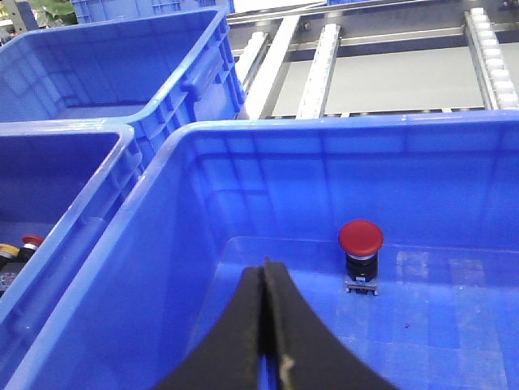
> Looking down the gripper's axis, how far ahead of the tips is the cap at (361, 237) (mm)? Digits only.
219
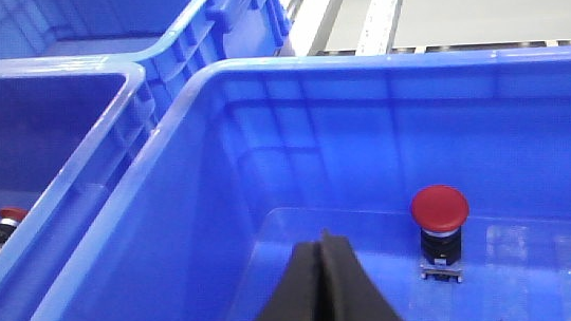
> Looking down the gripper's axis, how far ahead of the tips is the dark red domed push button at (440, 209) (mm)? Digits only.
220
